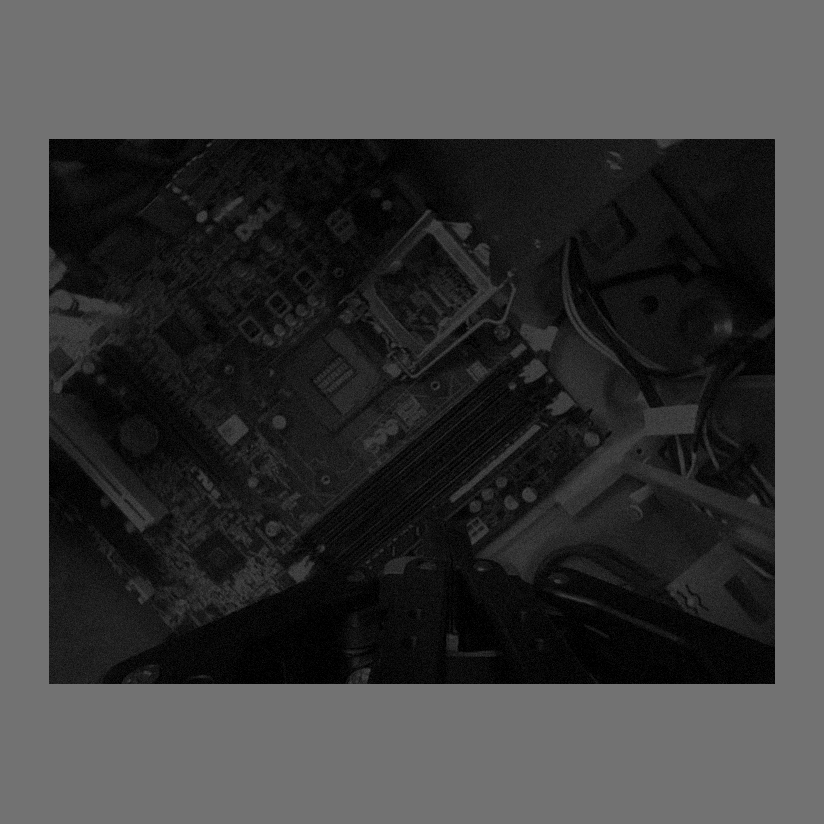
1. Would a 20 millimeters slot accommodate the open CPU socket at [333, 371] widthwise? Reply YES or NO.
NO
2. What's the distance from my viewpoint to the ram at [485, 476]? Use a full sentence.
The depth of the ram at [485, 476] is 204 millimeters.
